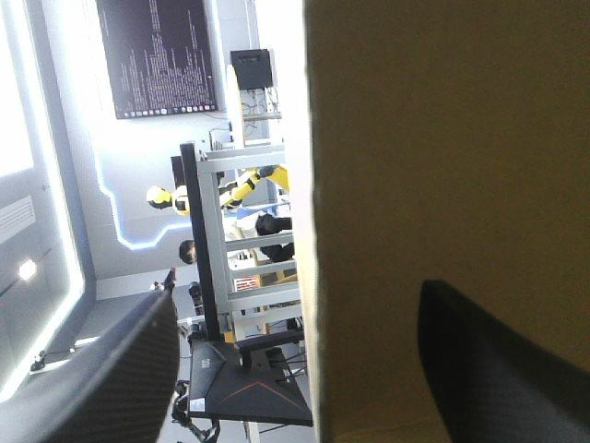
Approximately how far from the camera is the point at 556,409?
6.4 centimetres

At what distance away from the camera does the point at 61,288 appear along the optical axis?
4.889 metres

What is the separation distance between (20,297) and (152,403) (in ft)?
15.680

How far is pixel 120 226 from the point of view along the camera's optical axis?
5.436 m

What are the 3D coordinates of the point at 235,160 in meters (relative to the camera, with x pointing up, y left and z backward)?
(0.171, 0.247, -2.015)

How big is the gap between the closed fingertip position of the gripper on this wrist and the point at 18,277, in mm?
4793

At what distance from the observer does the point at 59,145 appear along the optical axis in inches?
192.62

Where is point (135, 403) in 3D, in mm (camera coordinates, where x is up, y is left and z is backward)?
(-41, 31, -92)

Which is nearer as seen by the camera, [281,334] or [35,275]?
[281,334]

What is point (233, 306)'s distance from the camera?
217.1 centimetres

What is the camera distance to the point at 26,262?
4316 mm

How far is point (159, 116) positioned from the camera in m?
5.235

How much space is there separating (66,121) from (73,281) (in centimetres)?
176.9

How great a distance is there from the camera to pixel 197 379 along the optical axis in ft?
5.610

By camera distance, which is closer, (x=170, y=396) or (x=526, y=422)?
(x=526, y=422)

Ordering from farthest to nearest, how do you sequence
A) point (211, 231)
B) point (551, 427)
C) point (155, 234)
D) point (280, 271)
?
point (155, 234) → point (280, 271) → point (211, 231) → point (551, 427)

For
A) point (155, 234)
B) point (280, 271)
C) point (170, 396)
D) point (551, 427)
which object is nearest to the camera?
point (551, 427)

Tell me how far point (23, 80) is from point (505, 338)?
5.335 metres

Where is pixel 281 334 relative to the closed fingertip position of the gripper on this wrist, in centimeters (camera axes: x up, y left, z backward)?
(-61.2, 4.8, -204.1)

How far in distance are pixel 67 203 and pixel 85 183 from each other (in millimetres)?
324

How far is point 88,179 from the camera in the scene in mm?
5225

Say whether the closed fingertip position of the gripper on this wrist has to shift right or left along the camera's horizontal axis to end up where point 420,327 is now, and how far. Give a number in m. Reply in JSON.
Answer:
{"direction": "right", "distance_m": 0.031}

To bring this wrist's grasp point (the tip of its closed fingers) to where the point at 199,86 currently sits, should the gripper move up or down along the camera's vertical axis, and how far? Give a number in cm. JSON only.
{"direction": "up", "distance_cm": 132.2}

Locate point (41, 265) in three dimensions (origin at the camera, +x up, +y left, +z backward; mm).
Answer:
(-662, 2471, -4563)

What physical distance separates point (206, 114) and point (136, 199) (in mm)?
1295

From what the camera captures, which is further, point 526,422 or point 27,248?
point 27,248

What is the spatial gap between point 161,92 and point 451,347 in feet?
17.816
